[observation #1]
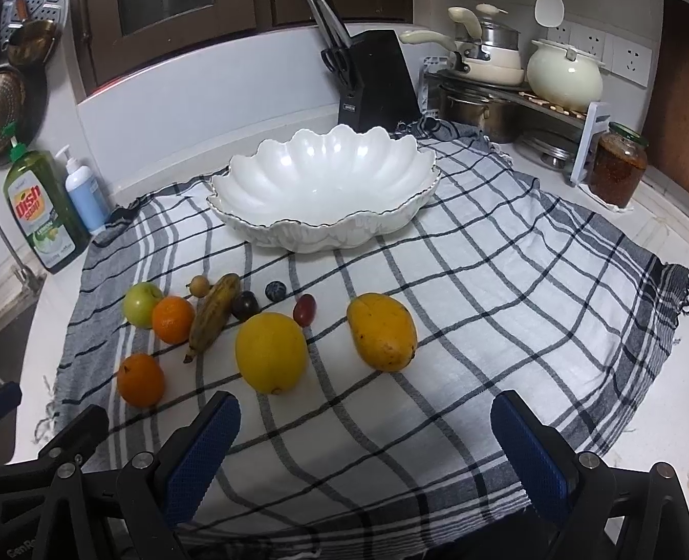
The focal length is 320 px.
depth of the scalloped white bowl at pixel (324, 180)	45.9 cm
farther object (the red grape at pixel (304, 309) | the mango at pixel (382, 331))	The red grape
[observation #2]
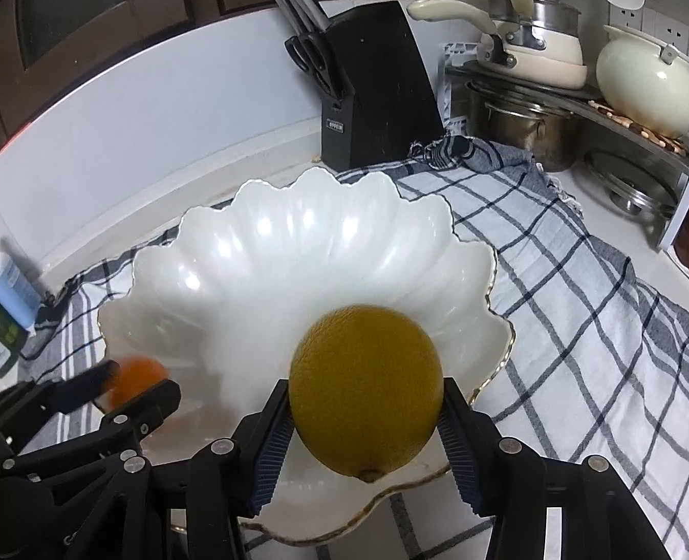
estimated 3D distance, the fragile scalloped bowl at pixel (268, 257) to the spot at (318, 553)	23.9 cm
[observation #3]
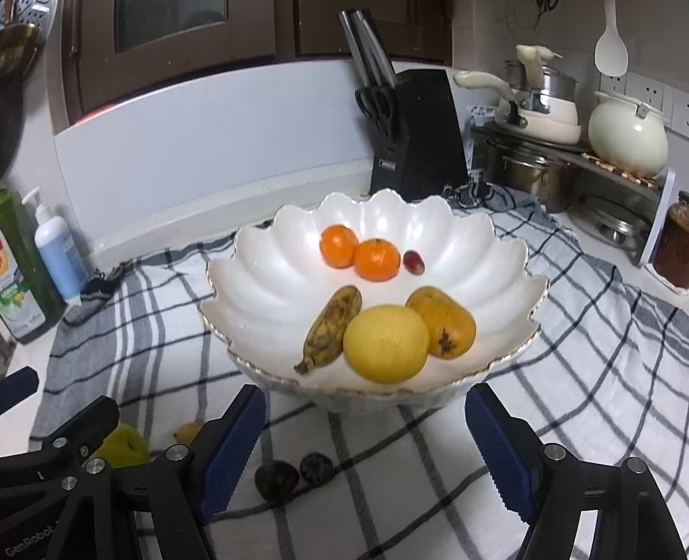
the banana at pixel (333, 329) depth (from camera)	23.7 cm
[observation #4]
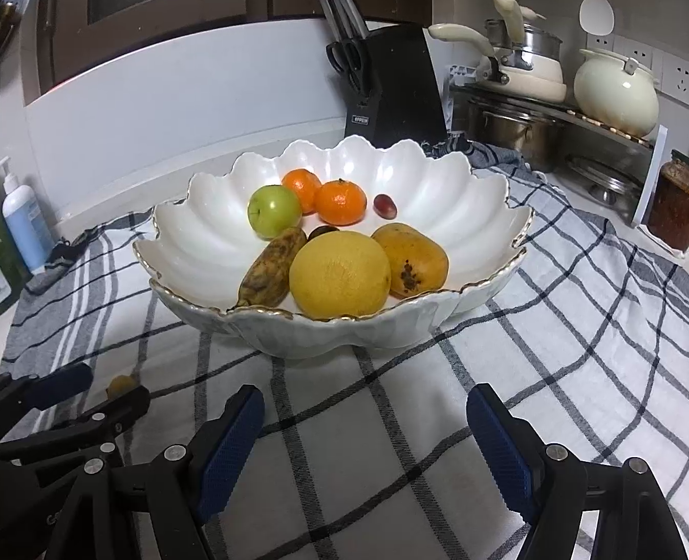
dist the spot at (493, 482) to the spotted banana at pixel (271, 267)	18.0 cm
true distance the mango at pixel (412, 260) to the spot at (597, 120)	45.4 cm
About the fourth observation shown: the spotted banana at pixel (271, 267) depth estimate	20.3 cm
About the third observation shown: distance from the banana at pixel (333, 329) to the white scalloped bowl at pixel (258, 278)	11.1 cm
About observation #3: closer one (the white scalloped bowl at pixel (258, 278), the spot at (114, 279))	The white scalloped bowl at pixel (258, 278)
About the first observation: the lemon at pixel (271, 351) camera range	20.7 cm
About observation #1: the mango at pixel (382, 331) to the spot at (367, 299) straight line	3.9 cm
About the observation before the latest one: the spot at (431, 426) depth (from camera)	19.7 cm
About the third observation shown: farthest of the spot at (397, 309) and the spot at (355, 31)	The spot at (355, 31)
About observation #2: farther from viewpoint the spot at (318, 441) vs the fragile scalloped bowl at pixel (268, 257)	The fragile scalloped bowl at pixel (268, 257)
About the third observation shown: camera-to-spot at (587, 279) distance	30.6 cm
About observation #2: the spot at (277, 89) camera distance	38.0 cm
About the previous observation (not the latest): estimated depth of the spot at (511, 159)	46.9 cm
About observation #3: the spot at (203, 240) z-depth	44.0 cm
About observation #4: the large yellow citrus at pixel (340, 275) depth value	16.2 cm
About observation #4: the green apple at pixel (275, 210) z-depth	25.8 cm
